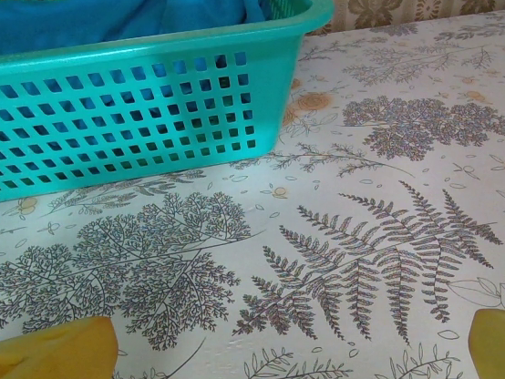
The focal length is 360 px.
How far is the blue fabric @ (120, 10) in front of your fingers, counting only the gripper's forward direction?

24.2 centimeters.

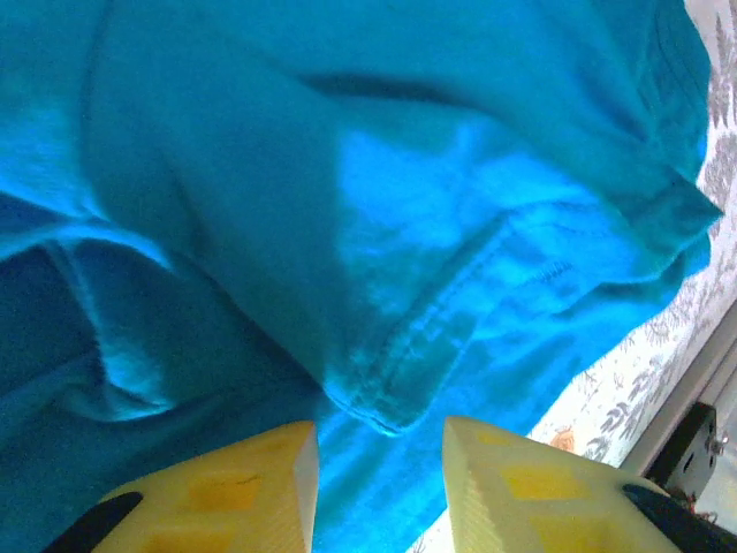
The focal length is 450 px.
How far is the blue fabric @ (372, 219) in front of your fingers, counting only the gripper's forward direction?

2.6 centimeters.

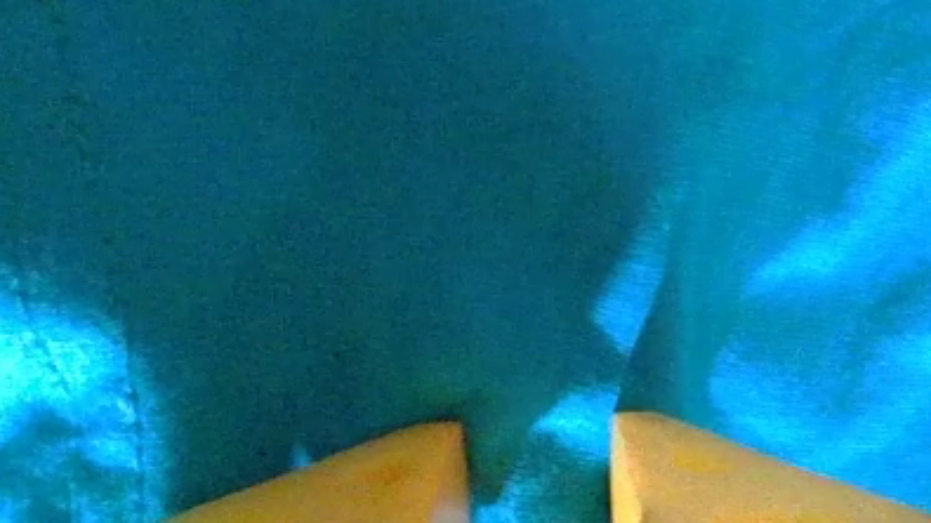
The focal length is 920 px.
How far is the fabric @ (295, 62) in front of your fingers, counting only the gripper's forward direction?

0.9 centimeters.

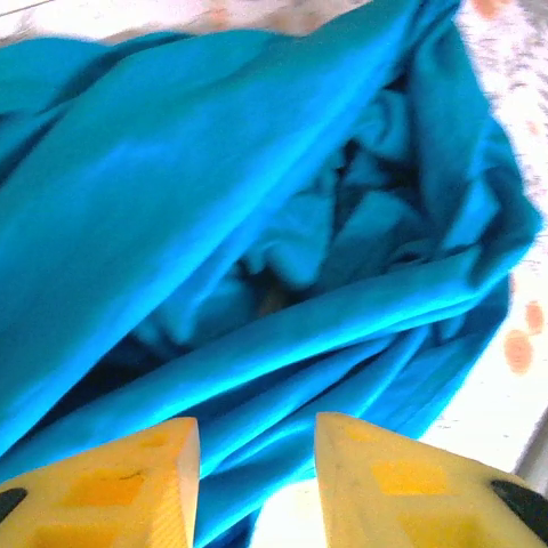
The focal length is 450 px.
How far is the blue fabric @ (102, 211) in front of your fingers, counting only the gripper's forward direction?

8.6 centimeters.

